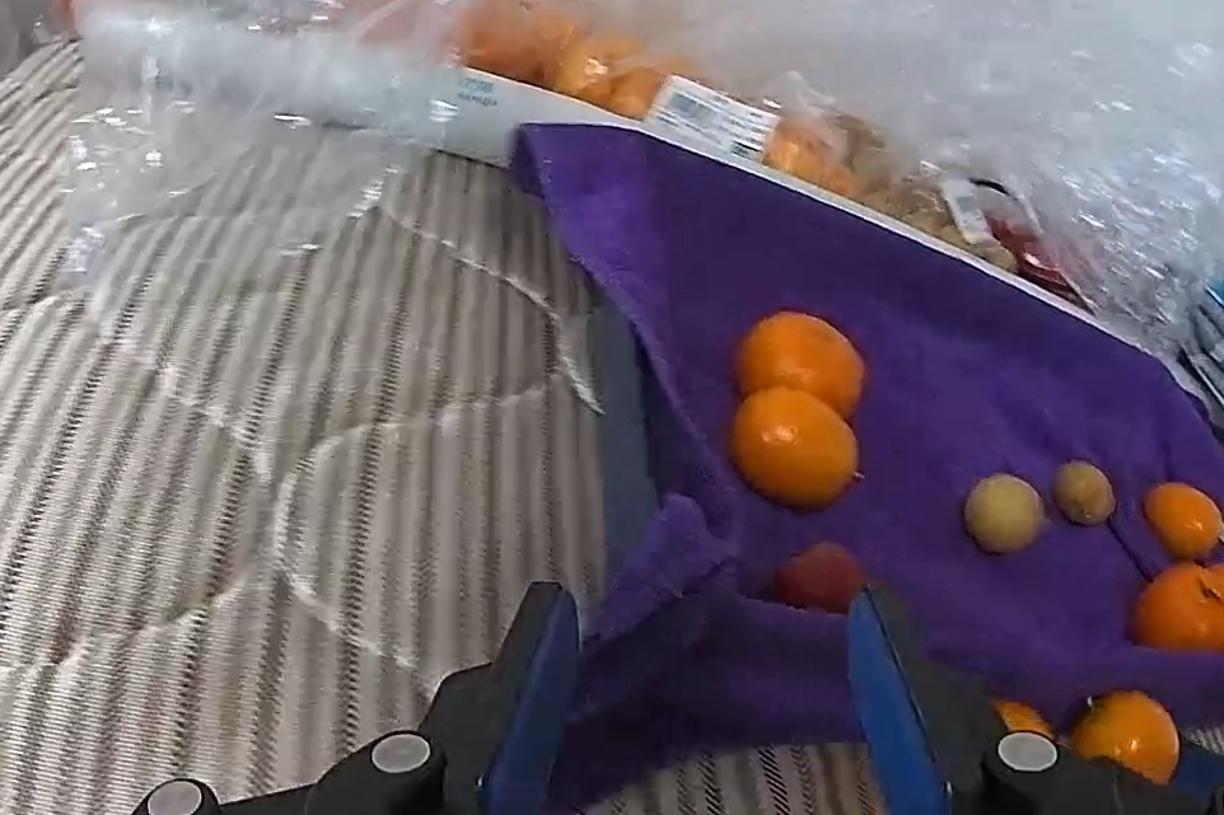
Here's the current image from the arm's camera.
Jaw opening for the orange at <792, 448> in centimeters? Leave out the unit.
3.8
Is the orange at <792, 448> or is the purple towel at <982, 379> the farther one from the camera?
purple towel
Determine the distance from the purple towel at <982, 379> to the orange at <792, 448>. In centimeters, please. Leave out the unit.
16.4
